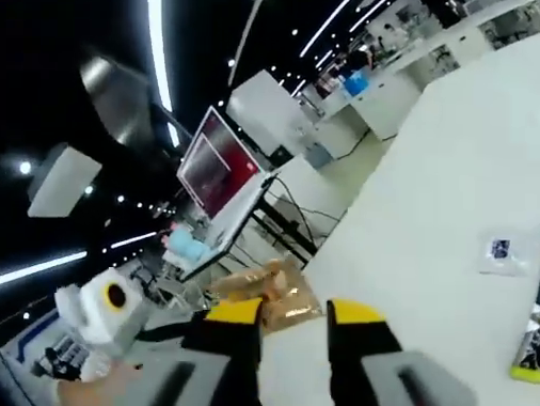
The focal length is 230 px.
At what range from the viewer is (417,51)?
1.703 m

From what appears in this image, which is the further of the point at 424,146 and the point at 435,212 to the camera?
the point at 424,146

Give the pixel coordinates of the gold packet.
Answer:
(269, 291)

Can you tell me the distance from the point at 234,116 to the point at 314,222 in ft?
12.788

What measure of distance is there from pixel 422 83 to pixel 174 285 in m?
4.165

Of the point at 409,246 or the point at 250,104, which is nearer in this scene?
the point at 409,246

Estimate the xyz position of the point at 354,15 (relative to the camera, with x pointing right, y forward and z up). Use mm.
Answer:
(1911, 3702, 4584)

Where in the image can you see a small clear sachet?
[501, 252]

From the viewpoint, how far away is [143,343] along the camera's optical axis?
0.146 metres

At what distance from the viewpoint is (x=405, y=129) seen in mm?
584

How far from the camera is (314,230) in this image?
2055 mm

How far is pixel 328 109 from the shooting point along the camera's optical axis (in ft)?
10.751

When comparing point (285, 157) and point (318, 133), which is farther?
point (285, 157)

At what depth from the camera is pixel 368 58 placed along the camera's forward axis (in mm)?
3634

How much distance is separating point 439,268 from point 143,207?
5.678 m

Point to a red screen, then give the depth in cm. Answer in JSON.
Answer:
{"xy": [218, 159], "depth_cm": 63.2}

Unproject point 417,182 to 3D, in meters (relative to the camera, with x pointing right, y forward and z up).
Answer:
(0.282, 0.360, 0.040)

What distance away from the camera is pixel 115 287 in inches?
6.16

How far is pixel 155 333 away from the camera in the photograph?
0.159m

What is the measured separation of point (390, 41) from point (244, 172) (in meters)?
5.467
